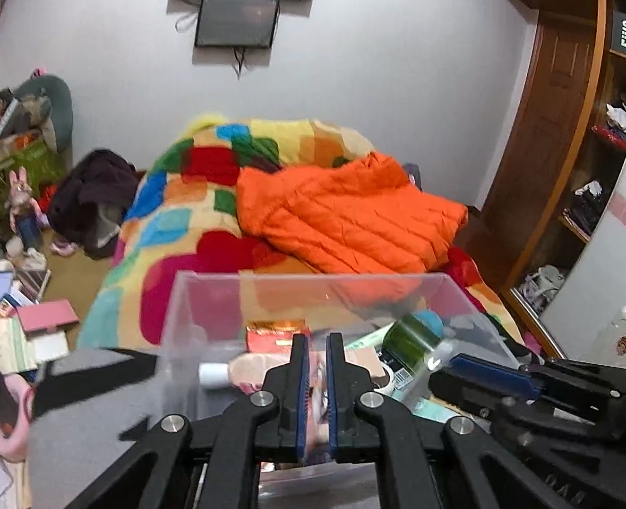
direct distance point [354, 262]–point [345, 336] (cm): 22
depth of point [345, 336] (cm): 28
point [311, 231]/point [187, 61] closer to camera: point [311, 231]
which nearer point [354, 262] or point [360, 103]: point [354, 262]
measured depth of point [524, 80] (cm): 153
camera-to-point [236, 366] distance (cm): 21
